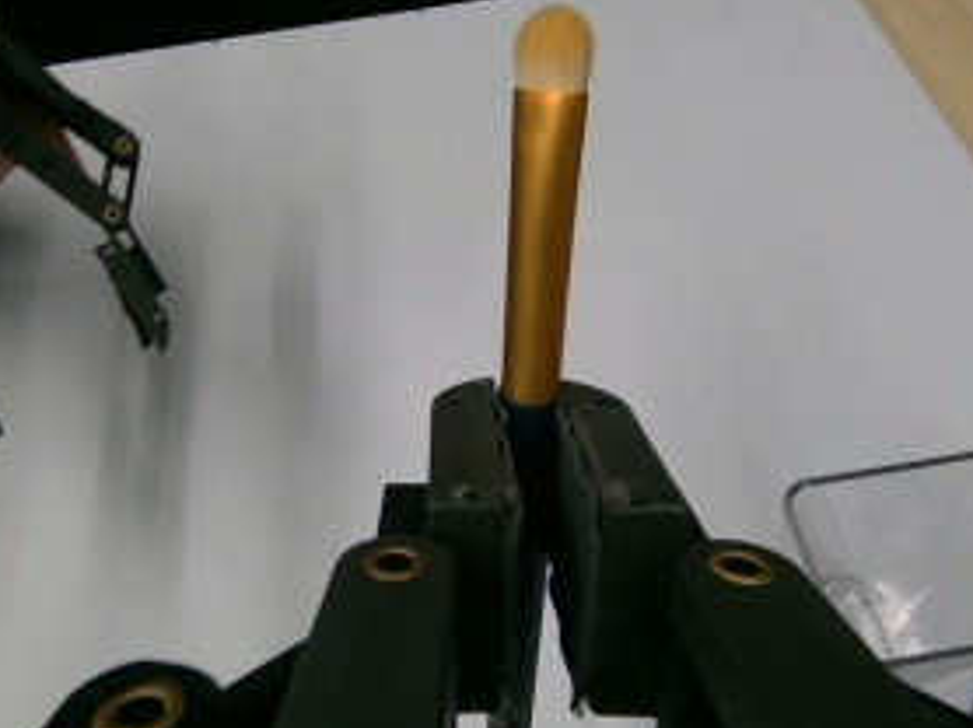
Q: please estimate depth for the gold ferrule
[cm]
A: roughly 8.0 centimetres
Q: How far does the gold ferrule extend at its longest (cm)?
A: roughly 3.7 centimetres
